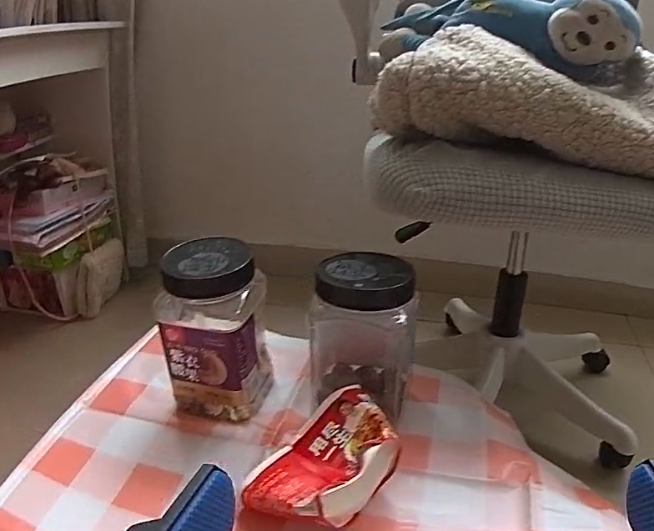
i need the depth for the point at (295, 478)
~15.4 inches.
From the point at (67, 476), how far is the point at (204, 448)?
~5.9 inches.
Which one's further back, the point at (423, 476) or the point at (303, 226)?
The point at (303, 226).
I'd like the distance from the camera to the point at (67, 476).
~17.1 inches.
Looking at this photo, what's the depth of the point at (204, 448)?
~18.8 inches.
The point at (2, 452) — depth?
~32.0 inches.
